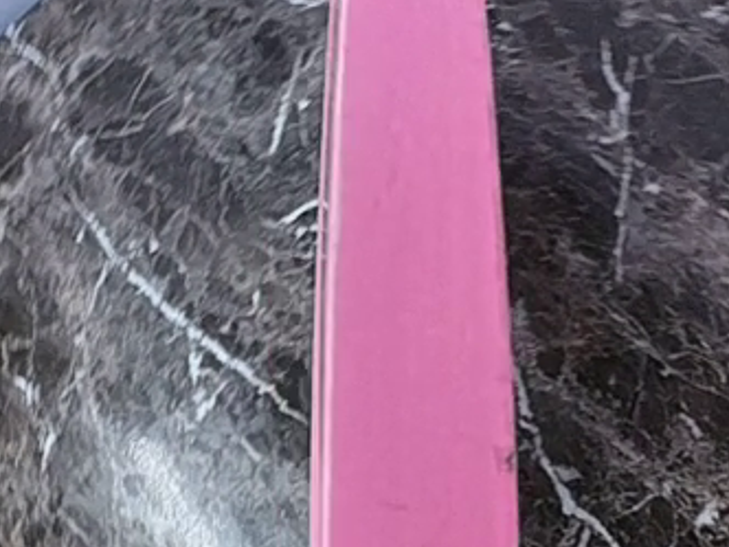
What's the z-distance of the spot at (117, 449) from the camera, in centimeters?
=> 44.7 centimeters
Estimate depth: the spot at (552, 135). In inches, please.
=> 17.2 inches
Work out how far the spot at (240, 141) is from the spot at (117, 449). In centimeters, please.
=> 22.0 centimeters
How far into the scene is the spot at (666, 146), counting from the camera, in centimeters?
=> 41.1 centimeters
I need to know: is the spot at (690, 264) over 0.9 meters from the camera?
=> nope
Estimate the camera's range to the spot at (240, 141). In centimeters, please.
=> 51.0 centimeters
